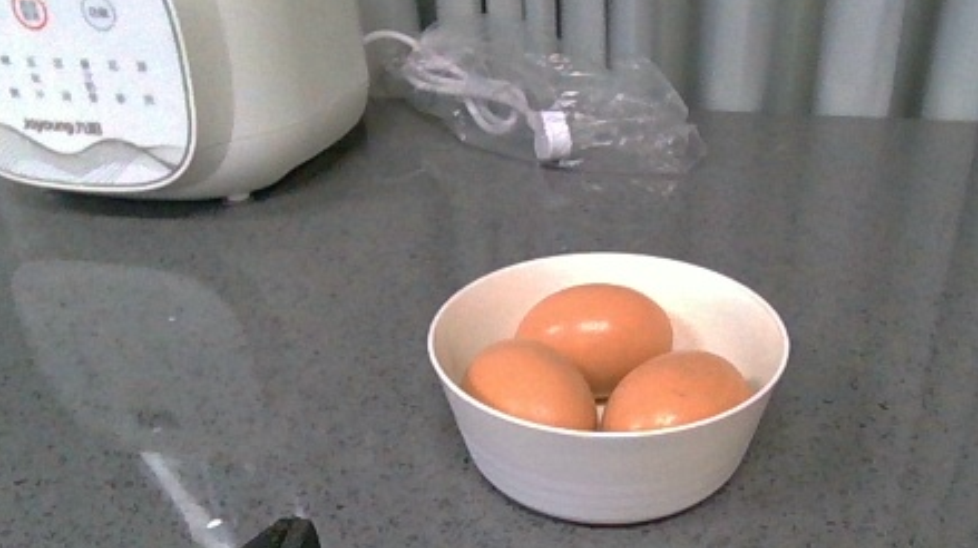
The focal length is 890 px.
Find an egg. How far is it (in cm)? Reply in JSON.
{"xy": [676, 388], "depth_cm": 27.1}
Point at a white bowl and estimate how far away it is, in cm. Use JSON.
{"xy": [587, 477], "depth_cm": 26.0}
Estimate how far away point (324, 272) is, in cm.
44.1
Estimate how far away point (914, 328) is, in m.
0.400
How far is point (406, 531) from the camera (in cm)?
28.1
